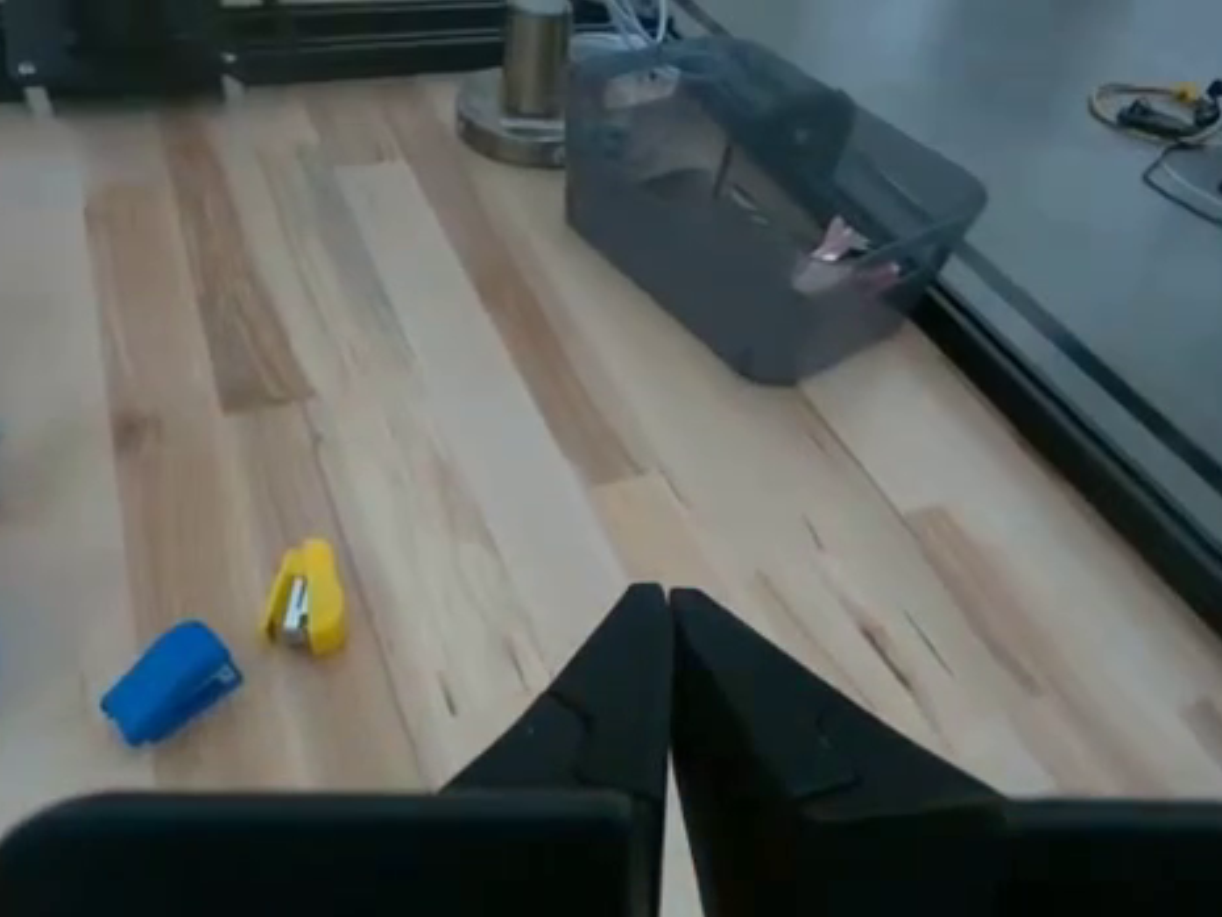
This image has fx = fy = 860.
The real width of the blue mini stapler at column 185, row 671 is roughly 0.025 m.
